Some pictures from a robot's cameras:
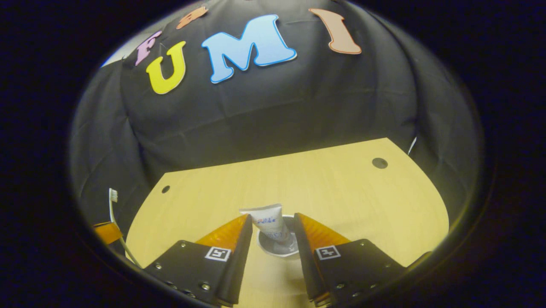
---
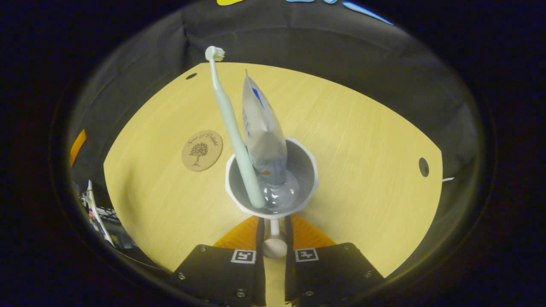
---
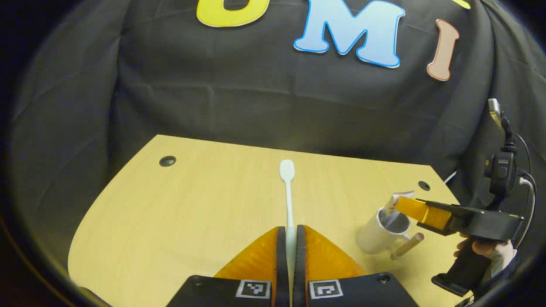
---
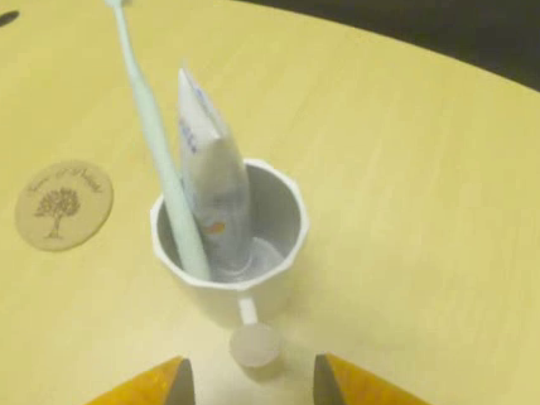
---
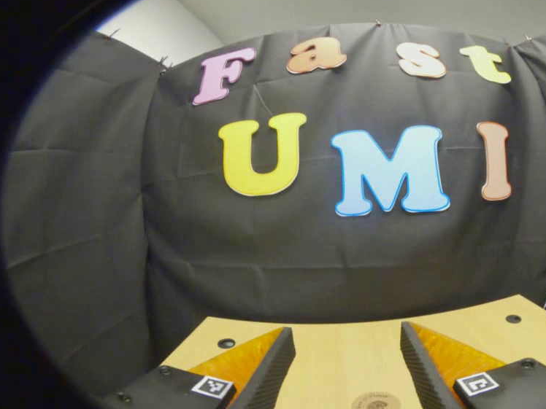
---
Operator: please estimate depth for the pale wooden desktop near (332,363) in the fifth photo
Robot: 470 mm
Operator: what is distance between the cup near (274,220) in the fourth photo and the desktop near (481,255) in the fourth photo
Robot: 178 mm
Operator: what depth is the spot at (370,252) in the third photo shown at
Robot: 327 mm
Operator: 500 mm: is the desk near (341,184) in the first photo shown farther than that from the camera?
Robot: no
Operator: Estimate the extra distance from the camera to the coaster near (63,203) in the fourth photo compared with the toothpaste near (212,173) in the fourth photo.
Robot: 145 mm
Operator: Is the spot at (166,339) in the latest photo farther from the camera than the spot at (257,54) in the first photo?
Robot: yes
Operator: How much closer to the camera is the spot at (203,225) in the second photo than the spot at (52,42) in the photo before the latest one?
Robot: 308 mm
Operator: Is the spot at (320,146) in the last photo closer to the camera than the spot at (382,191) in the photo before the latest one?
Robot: no
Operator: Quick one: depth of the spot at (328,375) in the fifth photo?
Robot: 425 mm
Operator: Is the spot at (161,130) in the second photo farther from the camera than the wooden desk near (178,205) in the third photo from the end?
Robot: no
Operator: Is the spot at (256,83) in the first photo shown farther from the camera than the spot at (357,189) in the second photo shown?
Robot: yes
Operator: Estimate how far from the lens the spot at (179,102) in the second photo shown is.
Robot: 340 mm
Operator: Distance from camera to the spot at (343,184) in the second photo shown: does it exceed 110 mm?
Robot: yes
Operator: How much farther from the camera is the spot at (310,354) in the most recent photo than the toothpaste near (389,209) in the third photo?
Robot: 240 mm
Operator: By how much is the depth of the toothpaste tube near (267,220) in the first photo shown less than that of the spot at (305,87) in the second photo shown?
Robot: 190 mm
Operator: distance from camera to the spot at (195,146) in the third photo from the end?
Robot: 684 mm
